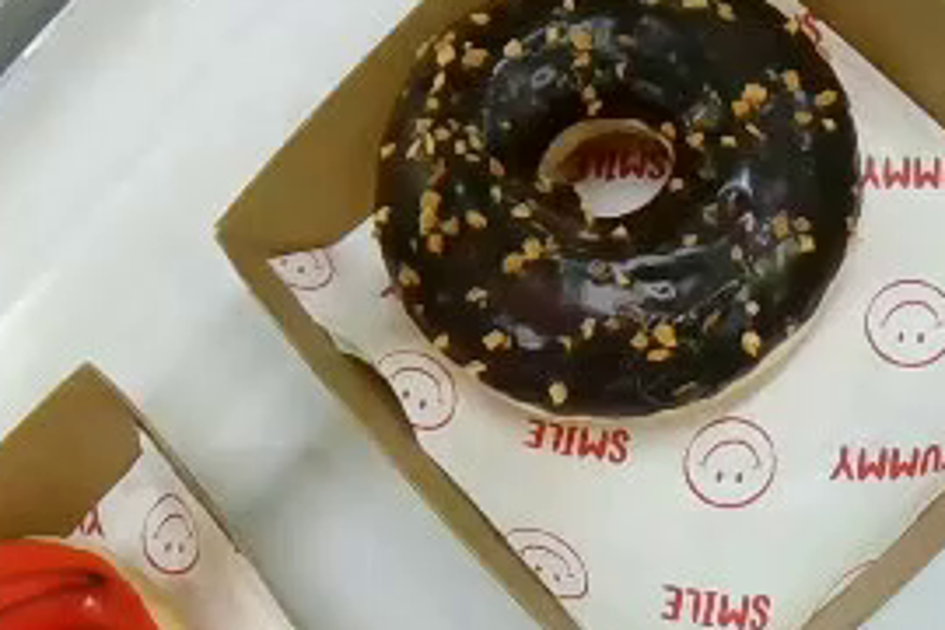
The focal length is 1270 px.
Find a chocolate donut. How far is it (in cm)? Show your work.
Position in the image: (638, 309)
Endpoints: (379, 185), (855, 185)
Apparent span = 855 - 379 = 476 px
True span: about 8.6 cm
Distance from the camera = focal length * true span / apparent span = 1270 * 8.6 / 476 = 22.9 cm
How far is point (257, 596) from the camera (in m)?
0.259
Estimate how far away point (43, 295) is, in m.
0.289
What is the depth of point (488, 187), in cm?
21.8
